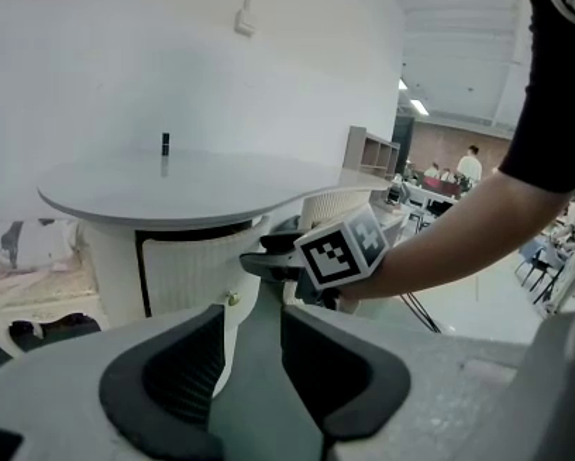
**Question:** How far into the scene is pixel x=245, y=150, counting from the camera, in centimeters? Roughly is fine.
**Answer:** The camera is 93 cm from pixel x=245, y=150.

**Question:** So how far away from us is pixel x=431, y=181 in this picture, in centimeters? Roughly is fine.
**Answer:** That's 274 cm.

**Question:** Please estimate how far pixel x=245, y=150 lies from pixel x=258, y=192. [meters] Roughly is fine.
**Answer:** Around 0.65 m.

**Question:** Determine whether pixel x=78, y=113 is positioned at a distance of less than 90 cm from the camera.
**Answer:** yep

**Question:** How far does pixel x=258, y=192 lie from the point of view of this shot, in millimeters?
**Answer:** The depth is 365 mm.

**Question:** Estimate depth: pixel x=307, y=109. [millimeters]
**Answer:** About 1104 mm from the camera.

